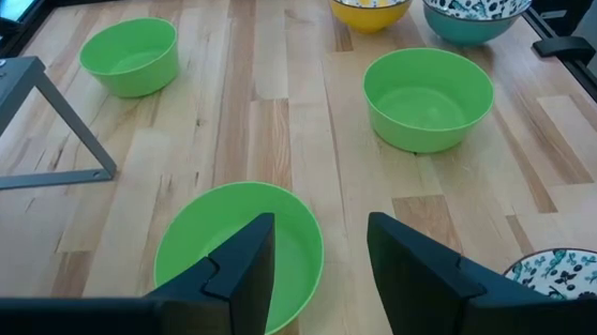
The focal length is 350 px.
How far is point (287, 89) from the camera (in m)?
0.41
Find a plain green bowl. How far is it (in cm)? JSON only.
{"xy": [429, 90], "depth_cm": 38.3}
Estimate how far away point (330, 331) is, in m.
0.25
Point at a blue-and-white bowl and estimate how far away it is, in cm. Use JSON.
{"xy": [476, 2], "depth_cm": 44.6}
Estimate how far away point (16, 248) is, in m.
0.31
